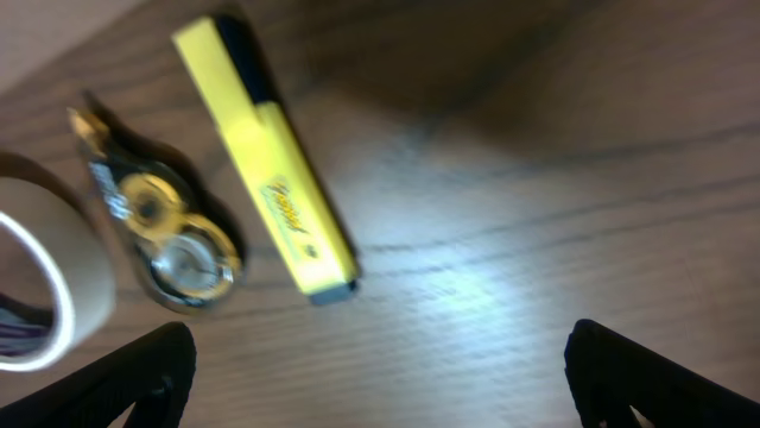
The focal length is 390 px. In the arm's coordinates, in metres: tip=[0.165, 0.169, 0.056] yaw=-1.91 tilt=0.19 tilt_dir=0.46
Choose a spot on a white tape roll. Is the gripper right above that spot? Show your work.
White tape roll: pixel (49, 226)
Where the gripper would land: (400, 245)
Offset right in the picture: about -0.154 m
Offset up in the picture: about 0.005 m
Picture right, in the arm's axes = (cos(yaw), sin(yaw)) = (cos(-1.91), sin(-1.91)) = (-0.333, -0.943)
Picture up, in the arm's axes = (-sin(yaw), cos(yaw)) = (0.943, -0.333)
Move = offset right * picture right + offset up * picture up = -0.154 * (-0.333, -0.943) + 0.005 * (0.943, -0.333) = (0.056, 0.144) m
Goal = tip + move = (0.165, 0.169) + (0.056, 0.144) = (0.221, 0.313) m
Distance to move = sqrt(0.056^2 + 0.144^2) = 0.155 m
Lined up (within 0.02 m)? 0.155 >= 0.02, so no
